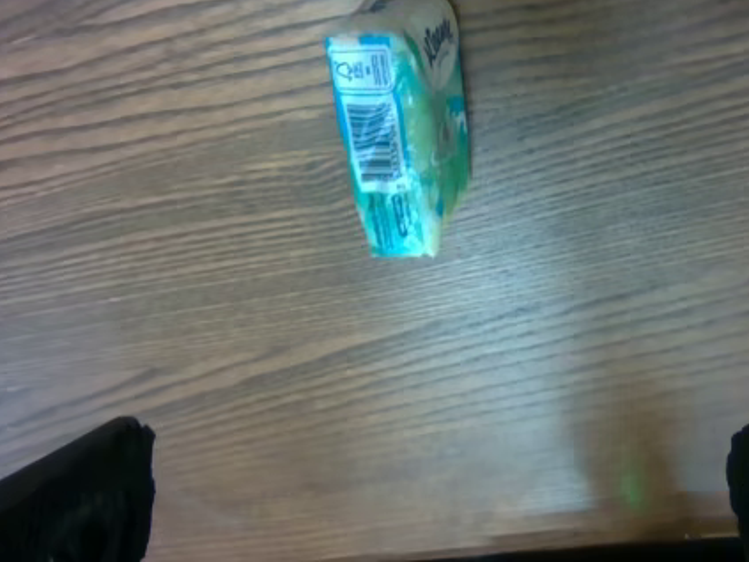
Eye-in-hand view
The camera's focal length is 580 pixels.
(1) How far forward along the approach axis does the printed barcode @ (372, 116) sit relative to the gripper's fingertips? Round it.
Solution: 3 inches
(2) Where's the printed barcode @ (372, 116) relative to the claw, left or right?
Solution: left
